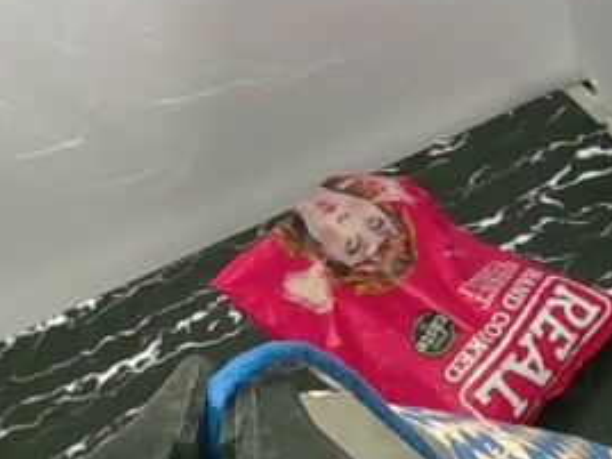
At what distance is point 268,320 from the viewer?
63.1 centimetres

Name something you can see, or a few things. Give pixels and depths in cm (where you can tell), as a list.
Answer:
- pink-red bag (444,307): 61.1 cm
- blue cord handle (272,359)

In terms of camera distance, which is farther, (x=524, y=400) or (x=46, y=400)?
(x=46, y=400)

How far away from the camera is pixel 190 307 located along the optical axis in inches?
30.86

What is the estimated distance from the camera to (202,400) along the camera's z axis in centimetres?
12.9

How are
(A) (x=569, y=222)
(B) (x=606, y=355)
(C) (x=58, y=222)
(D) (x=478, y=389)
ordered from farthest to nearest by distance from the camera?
1. (C) (x=58, y=222)
2. (A) (x=569, y=222)
3. (B) (x=606, y=355)
4. (D) (x=478, y=389)

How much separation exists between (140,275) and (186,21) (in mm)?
241

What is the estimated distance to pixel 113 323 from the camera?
0.797m

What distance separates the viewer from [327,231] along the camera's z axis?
2.099 feet

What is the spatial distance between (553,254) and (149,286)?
13.97 inches

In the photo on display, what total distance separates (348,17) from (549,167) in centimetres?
21.5

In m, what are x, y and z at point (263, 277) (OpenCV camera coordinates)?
(-0.030, 0.034, 0.633)

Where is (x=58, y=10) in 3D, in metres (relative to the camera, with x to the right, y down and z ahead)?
(-0.190, -0.167, 0.688)

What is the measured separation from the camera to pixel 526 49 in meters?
0.843

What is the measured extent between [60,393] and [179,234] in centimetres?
18.4

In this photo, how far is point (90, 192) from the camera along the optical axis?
799 mm

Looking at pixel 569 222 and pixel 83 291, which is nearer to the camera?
pixel 569 222

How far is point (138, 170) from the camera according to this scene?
0.798m
